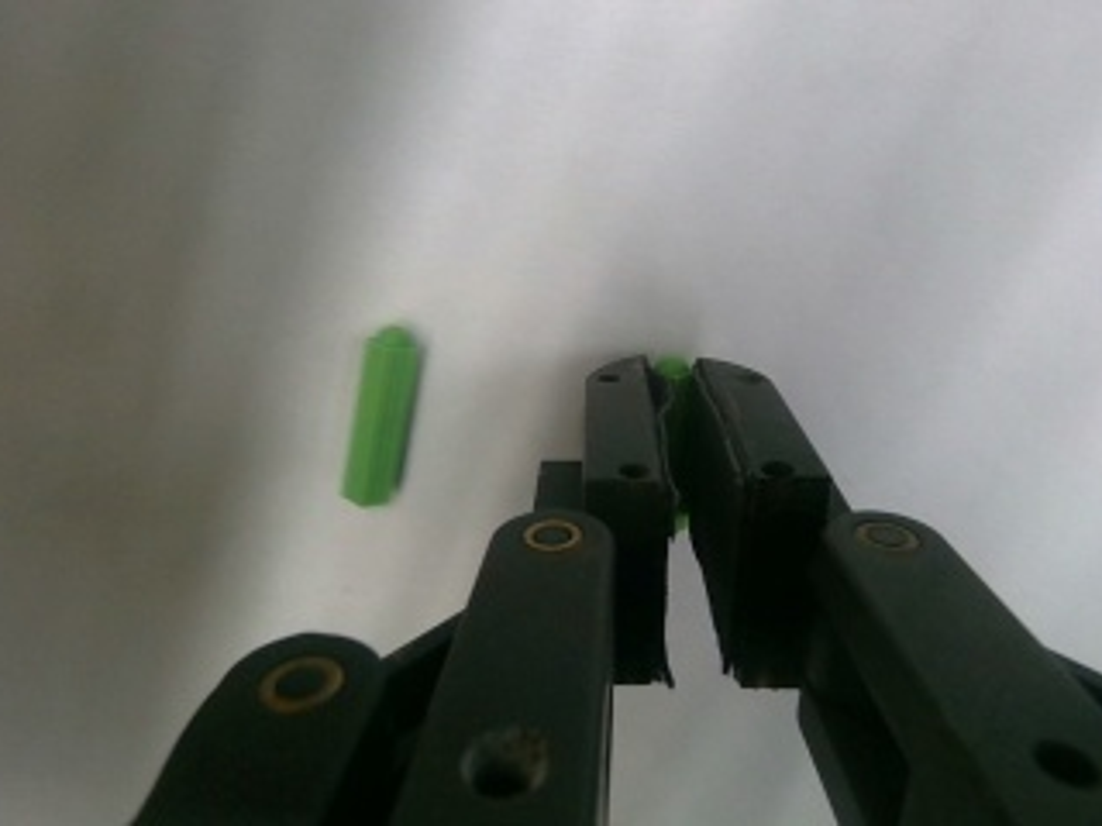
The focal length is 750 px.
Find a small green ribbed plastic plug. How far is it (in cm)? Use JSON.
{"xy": [390, 352], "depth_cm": 10.5}
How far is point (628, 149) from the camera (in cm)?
10.0
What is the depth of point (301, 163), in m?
0.098
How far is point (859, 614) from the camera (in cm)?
6.3
